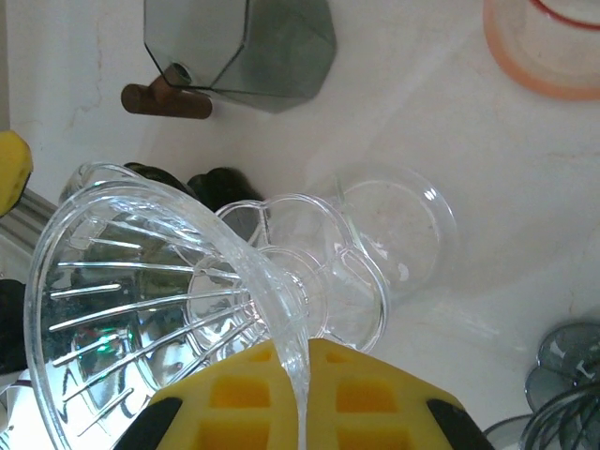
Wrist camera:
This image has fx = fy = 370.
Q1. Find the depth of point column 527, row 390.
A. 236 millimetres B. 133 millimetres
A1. A

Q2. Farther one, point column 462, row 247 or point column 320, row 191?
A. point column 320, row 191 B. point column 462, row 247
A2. A

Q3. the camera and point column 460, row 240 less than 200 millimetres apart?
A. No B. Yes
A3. A

